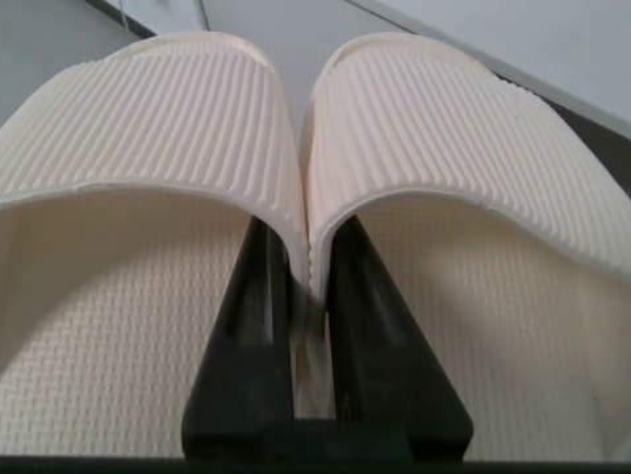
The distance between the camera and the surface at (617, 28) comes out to 32.5cm.
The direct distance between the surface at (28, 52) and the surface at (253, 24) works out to 147.0cm.
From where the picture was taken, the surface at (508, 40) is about 32.3cm away.
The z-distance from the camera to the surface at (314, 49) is 43.0cm.
